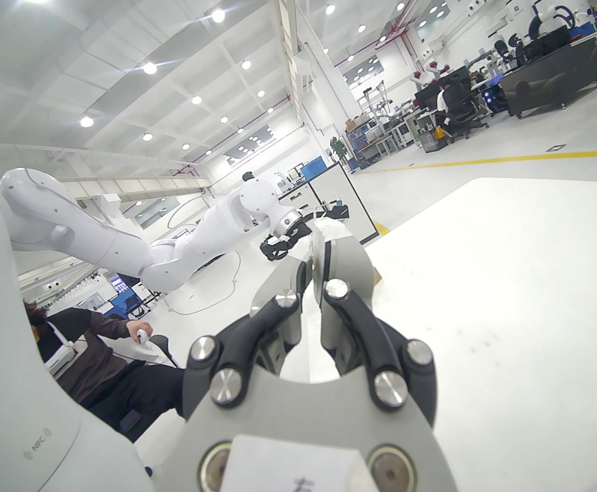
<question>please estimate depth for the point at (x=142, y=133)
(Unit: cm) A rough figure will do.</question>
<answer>I'd say 421 cm.</answer>
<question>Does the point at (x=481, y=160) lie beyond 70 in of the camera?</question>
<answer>yes</answer>
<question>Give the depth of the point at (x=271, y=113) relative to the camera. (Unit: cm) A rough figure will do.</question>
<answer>Depth: 576 cm.</answer>
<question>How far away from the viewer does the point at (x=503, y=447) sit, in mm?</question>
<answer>Maybe 162 mm.</answer>
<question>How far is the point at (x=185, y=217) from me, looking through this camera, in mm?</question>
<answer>About 5338 mm from the camera.</answer>
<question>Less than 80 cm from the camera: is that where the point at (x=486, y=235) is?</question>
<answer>yes</answer>
